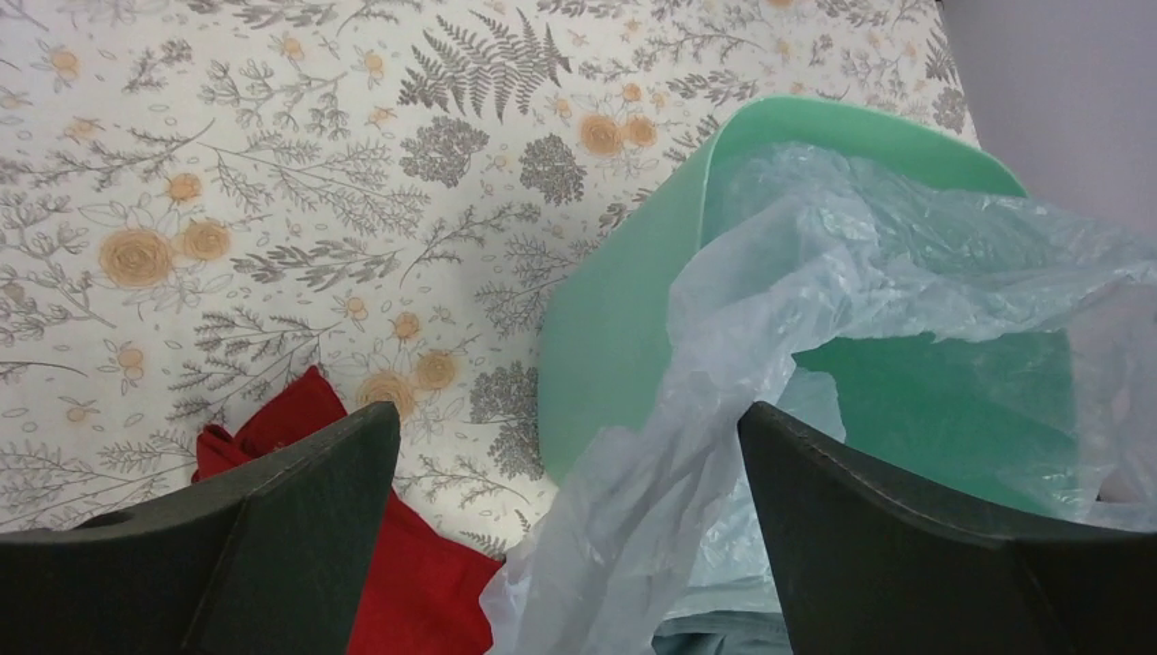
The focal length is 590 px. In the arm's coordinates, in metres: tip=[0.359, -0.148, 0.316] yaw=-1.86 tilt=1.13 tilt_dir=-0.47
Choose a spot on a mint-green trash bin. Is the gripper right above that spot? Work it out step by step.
Mint-green trash bin: at (605, 360)
Spot straight below the gripper: (428, 444)
Error right in the picture ~ 0.073 m
Error up in the picture ~ 0.042 m
Picture right, in the arm's axes = (cos(yaw), sin(yaw)) = (cos(-1.86), sin(-1.86)) = (-0.285, -0.958)
Picture up, in the arm's axes = (-sin(yaw), cos(yaw)) = (0.958, -0.285)
Move = error right * picture right + error up * picture up = 0.073 * (-0.285, -0.958) + 0.042 * (0.958, -0.285) = (0.019, -0.082) m
New position = tip + move = (0.359, -0.148) + (0.019, -0.082) = (0.378, -0.230) m
Length of the move = sqrt(0.019**2 + (-0.082)**2) = 0.084 m
Lined up (within 0.02 m)? 0.084 >= 0.02, so no
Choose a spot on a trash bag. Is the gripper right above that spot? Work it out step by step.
Trash bag: at (970, 294)
Spot straight below the gripper: (428, 444)
Error right in the picture ~ 0.141 m
Error up in the picture ~ 0.043 m
Picture right, in the arm's axes = (cos(yaw), sin(yaw)) = (cos(-1.86), sin(-1.86)) = (-0.285, -0.958)
Picture up, in the arm's axes = (-sin(yaw), cos(yaw)) = (0.958, -0.285)
Move = error right * picture right + error up * picture up = 0.141 * (-0.285, -0.958) + 0.043 * (0.958, -0.285) = (0.001, -0.147) m
New position = tip + move = (0.359, -0.148) + (0.001, -0.147) = (0.360, -0.295) m
Length of the move = sqrt(0.001**2 + (-0.147)**2) = 0.147 m
Lined up (within 0.02 m)? 0.147 >= 0.02, so no
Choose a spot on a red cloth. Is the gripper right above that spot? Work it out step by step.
Red cloth: at (419, 613)
Spot straight below the gripper: (428, 444)
Error right in the picture ~ -0.003 m
Error up in the picture ~ -0.107 m
Picture right, in the arm's axes = (cos(yaw), sin(yaw)) = (cos(-1.86), sin(-1.86)) = (-0.285, -0.958)
Picture up, in the arm's axes = (-sin(yaw), cos(yaw)) = (0.958, -0.285)
Move = error right * picture right + error up * picture up = -0.003 * (-0.285, -0.958) + (-0.107) * (0.958, -0.285) = (-0.102, 0.033) m
New position = tip + move = (0.359, -0.148) + (-0.102, 0.033) = (0.257, -0.115) m
Length of the move = sqrt((-0.102)**2 + 0.033**2) = 0.107 m
Lined up (within 0.02 m)? 0.107 >= 0.02, so no
